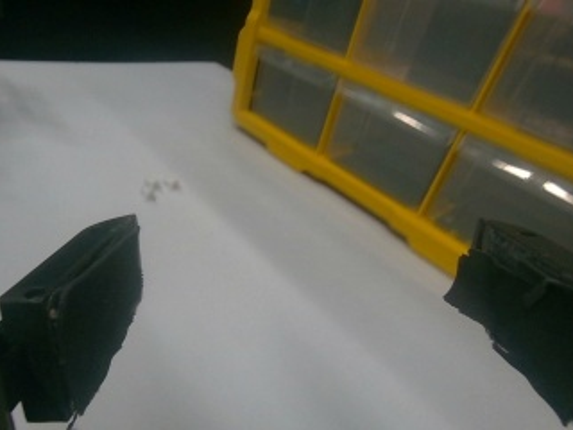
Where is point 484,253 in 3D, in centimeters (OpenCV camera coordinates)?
(4.4, 0.9, 9.0)

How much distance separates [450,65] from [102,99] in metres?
0.38

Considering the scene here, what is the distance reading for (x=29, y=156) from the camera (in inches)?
12.89

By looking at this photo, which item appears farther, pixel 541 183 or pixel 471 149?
pixel 471 149

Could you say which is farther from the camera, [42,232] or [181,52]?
[181,52]

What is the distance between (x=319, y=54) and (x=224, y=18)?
0.41m

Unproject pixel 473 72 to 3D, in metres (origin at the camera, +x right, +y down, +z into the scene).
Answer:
(0.135, -0.103, 0.288)

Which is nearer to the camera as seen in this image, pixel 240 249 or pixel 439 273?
pixel 240 249

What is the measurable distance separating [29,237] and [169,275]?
0.326 ft

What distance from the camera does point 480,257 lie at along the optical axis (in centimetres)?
9.1

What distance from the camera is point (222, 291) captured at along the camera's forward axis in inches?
9.95

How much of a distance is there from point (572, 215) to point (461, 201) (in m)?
0.07

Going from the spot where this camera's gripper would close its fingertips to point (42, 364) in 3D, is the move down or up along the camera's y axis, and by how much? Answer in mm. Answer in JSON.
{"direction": "down", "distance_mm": 18}

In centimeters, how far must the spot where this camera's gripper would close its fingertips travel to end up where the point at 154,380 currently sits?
13.1

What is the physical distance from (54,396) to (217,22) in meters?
0.73

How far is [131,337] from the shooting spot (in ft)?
0.69

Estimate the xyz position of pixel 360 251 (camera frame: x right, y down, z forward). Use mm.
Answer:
(60, 30, 325)

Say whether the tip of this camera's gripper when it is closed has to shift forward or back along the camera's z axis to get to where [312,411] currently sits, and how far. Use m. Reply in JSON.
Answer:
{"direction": "forward", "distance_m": 0.087}

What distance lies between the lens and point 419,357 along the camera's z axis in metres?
0.25

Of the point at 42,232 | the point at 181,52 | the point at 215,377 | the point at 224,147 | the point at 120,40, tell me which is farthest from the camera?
the point at 181,52

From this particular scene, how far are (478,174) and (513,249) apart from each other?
0.799 ft

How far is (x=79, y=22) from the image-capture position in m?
0.54

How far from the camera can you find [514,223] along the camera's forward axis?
0.29 metres

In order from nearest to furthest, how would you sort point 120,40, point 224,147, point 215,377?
point 215,377
point 224,147
point 120,40

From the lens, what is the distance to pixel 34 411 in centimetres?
6.4

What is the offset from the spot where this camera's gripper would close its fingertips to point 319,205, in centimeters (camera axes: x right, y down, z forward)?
(2.9, -1.6, 25.8)

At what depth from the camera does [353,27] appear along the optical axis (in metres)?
0.34
